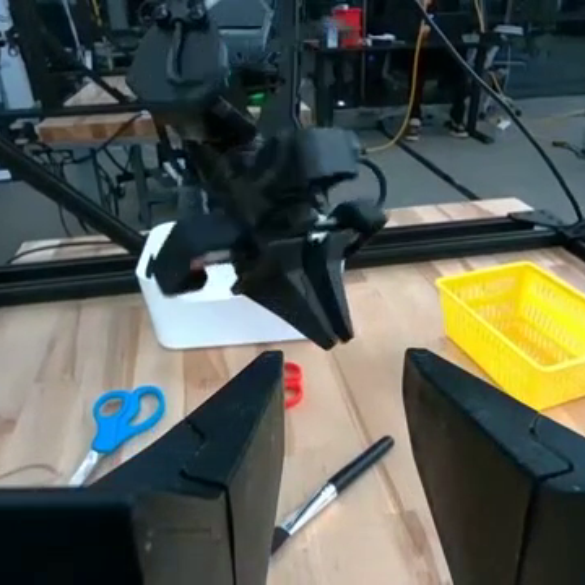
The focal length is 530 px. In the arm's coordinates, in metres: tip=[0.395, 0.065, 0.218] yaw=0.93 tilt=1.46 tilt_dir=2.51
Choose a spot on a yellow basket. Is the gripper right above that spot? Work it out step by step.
Yellow basket: pixel (554, 346)
Spot straight below the gripper: below the image
Gap right in the image: about 0.206 m
Gap up in the image: about 0.327 m
Image right, in the arm's axes = (cos(yaw), sin(yaw)) = (cos(0.93), sin(0.93)) = (0.598, 0.802)
Image up, in the arm's axes = (-sin(yaw), cos(yaw)) = (-0.802, 0.598)
Move = gap right * image right + gap up * image up = 0.206 * (0.598, 0.802) + 0.327 * (-0.802, 0.598) = (-0.139, 0.361) m
Goal = tip + move = (0.395, 0.065) + (-0.139, 0.361) = (0.256, 0.426) m
Length of the move = sqrt((-0.139)^2 + 0.361^2) = 0.387 m
Lined up (within 0.02 m)? 0.387 >= 0.02, so no
